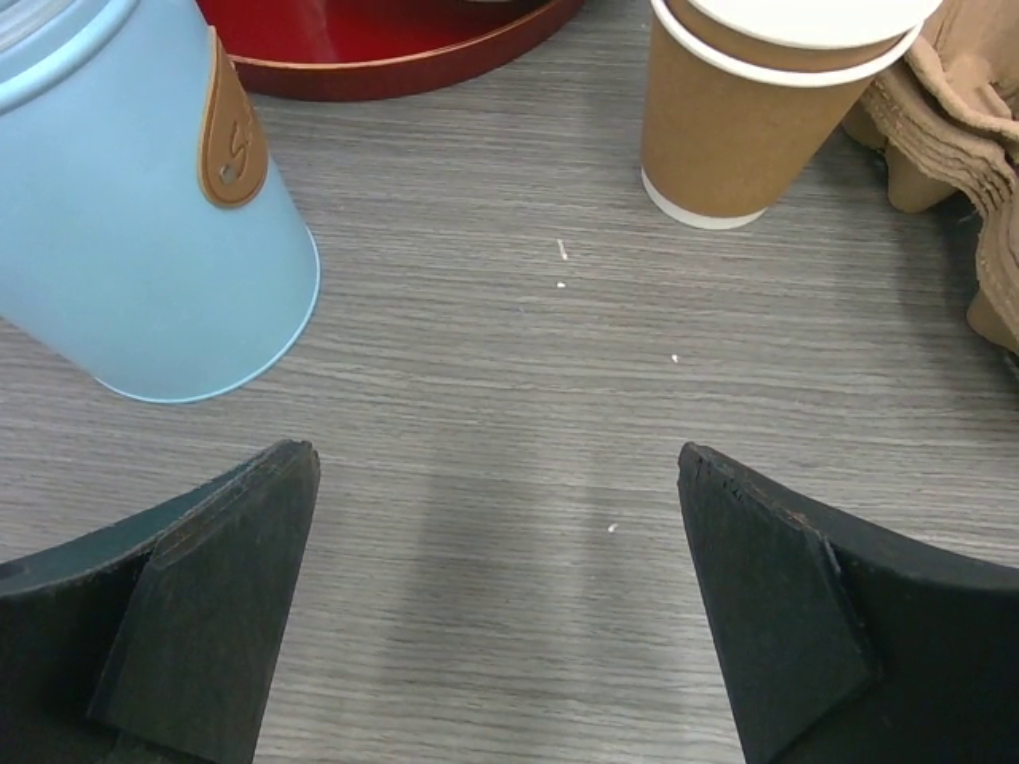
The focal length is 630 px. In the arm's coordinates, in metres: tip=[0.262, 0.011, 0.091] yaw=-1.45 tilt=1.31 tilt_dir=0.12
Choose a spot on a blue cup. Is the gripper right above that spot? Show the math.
Blue cup: at (161, 255)
Spot straight below the gripper: (503, 530)
Gap right in the picture ≈ -0.096 m
Gap up in the picture ≈ 0.063 m
Picture right, in the arm's axes = (cos(yaw), sin(yaw)) = (cos(-1.45), sin(-1.45)) = (0.121, -0.993)
Picture up, in the arm's axes = (-sin(yaw), cos(yaw)) = (0.993, 0.121)
Move = gap right × picture right + gap up × picture up = -0.096 × (0.121, -0.993) + 0.063 × (0.993, 0.121) = (0.051, 0.103) m
Goal = tip + move = (0.262, 0.011) + (0.051, 0.103) = (0.313, 0.114) m
Distance to move = √(0.051² + 0.103²) = 0.115 m
Lined up (within 0.02 m)? 0.115 ≥ 0.02, so no
